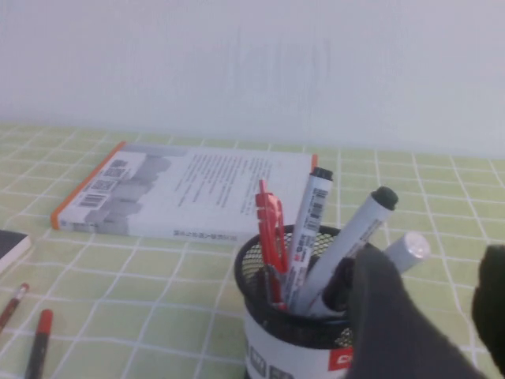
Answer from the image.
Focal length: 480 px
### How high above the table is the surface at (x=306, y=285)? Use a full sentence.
The surface at (x=306, y=285) is 2.8 in above the table.

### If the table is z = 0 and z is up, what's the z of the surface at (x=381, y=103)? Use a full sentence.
Measured up from the table, the surface at (x=381, y=103) is at 2.5 in.

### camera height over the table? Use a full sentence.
The camera is 10.5 in above the table.

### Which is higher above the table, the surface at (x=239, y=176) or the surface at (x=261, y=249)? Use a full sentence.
Of the surface at (x=239, y=176) and the surface at (x=261, y=249), the surface at (x=261, y=249) is higher.

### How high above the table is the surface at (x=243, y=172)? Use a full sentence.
Relative to the table, the height of the surface at (x=243, y=172) is 0.6 in.

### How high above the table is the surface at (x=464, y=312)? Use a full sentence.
The surface at (x=464, y=312) is 0.0 in above the table.

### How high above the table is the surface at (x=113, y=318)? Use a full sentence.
The surface at (x=113, y=318) is 0.0 in above the table.

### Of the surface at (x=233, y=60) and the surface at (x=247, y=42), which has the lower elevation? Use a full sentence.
The one that's lower is the surface at (x=233, y=60).

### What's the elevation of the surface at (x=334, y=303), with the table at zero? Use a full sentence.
The surface at (x=334, y=303) is 4.3 in above the table.

